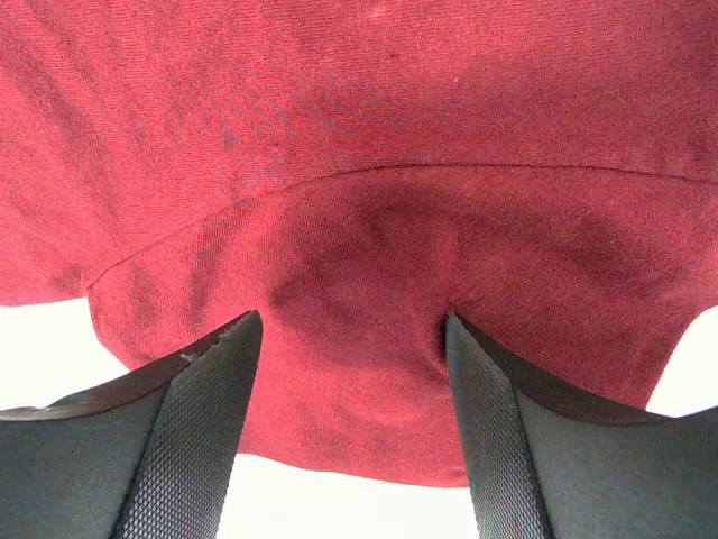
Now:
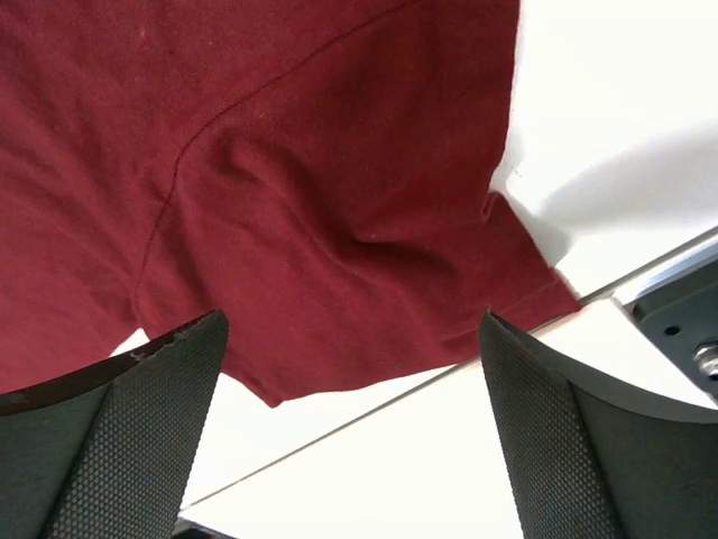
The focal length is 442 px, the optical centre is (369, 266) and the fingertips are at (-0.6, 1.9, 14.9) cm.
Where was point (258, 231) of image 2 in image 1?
[330, 287]
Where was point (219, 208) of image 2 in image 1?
[309, 245]
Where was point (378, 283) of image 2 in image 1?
[435, 396]
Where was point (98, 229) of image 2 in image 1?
[104, 176]
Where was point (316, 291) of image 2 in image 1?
[340, 367]
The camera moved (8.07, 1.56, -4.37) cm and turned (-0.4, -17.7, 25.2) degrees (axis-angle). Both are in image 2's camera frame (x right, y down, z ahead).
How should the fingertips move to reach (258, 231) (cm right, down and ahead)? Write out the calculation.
Same point in image 1: (330, 287)
Lens distortion: small
Without the rotation = (330, 287) rotated by (0.4, 17.7, -25.2) degrees = (476, 269)
Disparity in x = 476 - 258 = 218 px
Pixels from centre = 476 - 369 = 107 px
Depth = (focal length * move right - pixels from centre * move ahead) / disparity = (442 * 8.07 - 107 * (-4.37)) / 218 = (3566.94 - (-467.59)) / 218 = 4034.53 / 218 = 18.5 cm
Right of the camera = (x - centre x) * depth / focal length = (258 - 369) * 18.5 / 442 = -4.6 cm
Down from the camera = (y - centre y) * depth / focal length = (231 - 266) * 18.5 / 442 = -1.5 cm
Offset = (right, down, depth) - fingertips = (-4.6, -1.5, 18.5) - (-0.6, 1.9, 14.9) = (-4.0, -3.4, 3.6) cm
Between the fingers? no
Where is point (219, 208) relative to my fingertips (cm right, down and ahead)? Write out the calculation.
Same point in image 1: (309, 245)
Lens distortion: small
Without the rotation = (309, 245) rotated by (0.4, 17.7, -25.2) degrees = (438, 240)
Disparity in x = 438 - 219 = 219 px
Pixels from centre = 438 - 369 = 69 px
Depth = (focal length * move right - pixels from centre * move ahead) / disparity = (442 * 8.07 - 69 * (-4.37)) / 219 = (3566.94 - (-301.53)) / 219 = 3868.47 / 219 = 17.7 cm
Right of the camera = (x - centre x) * depth / focal length = (219 - 369) * 17.7 / 442 = -6.0 cm
Down from the camera = (y - centre y) * depth / focal length = (208 - 266) * 17.7 / 442 = -2.3 cm
Offset = (right, down, depth) - fingertips = (-6.0, -2.3, 17.7) - (-0.6, 1.9, 14.9) = (-5.4, -4.2, 2.8) cm
Between the fingers? no
